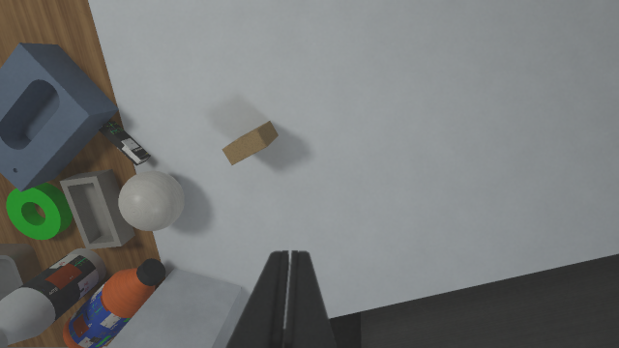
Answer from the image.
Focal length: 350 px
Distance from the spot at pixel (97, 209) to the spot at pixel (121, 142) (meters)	0.106 m
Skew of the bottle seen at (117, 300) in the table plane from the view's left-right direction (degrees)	44°
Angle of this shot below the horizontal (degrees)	71°
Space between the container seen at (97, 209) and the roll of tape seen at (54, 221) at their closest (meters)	0.026 m
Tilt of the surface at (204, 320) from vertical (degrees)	0°
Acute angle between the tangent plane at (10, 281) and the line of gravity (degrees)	90°
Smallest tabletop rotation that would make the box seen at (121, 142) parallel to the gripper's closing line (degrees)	47°
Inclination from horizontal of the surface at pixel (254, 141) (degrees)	0°
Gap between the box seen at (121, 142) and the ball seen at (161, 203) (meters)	0.010 m
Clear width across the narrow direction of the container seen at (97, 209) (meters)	0.034 m
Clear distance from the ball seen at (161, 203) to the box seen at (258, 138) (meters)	0.080 m
